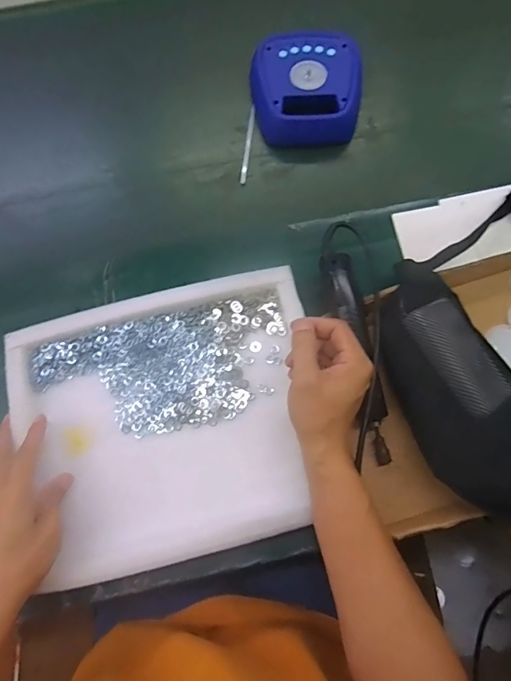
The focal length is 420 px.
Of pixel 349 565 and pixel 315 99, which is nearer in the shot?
pixel 349 565

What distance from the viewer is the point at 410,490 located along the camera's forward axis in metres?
0.478

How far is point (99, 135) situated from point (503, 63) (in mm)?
783

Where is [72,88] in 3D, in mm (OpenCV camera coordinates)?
(-353, -488, 818)

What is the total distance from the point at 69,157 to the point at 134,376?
2.136 ft

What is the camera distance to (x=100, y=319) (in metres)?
0.511

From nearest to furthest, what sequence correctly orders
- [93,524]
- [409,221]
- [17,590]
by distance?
[17,590], [93,524], [409,221]

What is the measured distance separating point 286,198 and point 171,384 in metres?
0.309

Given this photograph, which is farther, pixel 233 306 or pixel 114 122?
pixel 114 122

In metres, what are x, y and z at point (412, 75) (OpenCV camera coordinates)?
(0.305, -0.513, 0.820)

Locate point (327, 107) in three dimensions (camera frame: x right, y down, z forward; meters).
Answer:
(0.100, -0.328, 0.594)

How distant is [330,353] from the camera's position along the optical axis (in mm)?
436

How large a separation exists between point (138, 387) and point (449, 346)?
14.29 inches

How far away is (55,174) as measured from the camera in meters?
0.940

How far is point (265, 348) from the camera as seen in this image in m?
0.513

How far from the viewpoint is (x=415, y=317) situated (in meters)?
0.491

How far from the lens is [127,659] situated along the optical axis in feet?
1.577

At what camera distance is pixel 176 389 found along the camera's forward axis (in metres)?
0.501

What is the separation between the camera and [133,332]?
511 millimetres

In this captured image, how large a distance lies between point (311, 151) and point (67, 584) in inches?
24.64

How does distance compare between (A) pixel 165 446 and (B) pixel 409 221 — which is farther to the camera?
(B) pixel 409 221

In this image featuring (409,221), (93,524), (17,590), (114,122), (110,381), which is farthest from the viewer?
(114,122)

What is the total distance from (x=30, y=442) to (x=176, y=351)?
183mm
